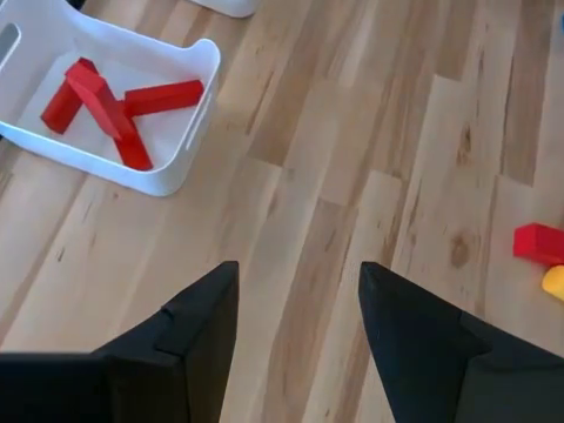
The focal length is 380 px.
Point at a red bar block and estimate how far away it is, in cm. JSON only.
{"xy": [554, 247], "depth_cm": 36.1}
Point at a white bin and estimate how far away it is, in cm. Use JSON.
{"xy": [139, 62], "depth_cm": 39.4}
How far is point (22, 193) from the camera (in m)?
0.36
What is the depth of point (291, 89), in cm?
42.1
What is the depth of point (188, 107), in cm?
39.8
